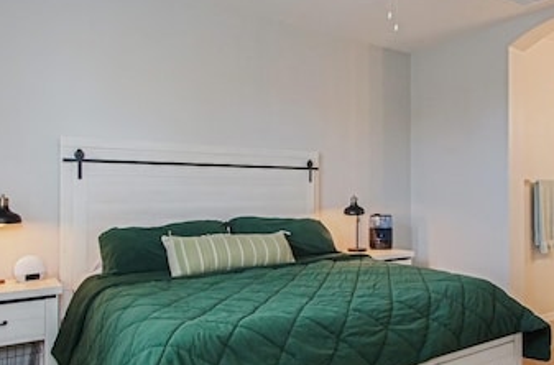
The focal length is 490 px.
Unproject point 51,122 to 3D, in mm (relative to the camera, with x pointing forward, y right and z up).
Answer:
(3442, -1387, 365)

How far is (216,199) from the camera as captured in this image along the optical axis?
3.88 m

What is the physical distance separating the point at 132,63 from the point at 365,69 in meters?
2.06

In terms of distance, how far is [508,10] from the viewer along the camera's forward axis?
144 inches

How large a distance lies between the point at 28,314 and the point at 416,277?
2.11 m

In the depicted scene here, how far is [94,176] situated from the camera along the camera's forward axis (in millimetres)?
3511

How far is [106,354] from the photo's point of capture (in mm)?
2055

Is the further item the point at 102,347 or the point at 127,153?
the point at 127,153

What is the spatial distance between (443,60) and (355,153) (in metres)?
1.21

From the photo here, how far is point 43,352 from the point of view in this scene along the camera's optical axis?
3032 millimetres

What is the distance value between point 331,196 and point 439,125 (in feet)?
4.11

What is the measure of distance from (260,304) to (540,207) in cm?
301

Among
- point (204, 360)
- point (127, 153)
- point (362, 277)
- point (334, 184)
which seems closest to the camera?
point (204, 360)

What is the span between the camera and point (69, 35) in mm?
3521

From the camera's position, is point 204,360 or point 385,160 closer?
point 204,360

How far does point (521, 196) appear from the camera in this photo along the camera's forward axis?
156 inches

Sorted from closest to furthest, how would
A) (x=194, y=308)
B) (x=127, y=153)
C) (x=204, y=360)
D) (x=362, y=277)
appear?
(x=204, y=360)
(x=194, y=308)
(x=362, y=277)
(x=127, y=153)

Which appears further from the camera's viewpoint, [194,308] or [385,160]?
[385,160]

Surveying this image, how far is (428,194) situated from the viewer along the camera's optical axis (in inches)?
183

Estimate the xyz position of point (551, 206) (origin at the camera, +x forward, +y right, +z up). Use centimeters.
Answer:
(406, 243, -20)

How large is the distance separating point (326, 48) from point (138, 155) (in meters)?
1.87

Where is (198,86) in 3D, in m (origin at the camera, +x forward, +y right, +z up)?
(3.90, -0.56, 0.71)

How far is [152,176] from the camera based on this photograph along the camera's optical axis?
145 inches
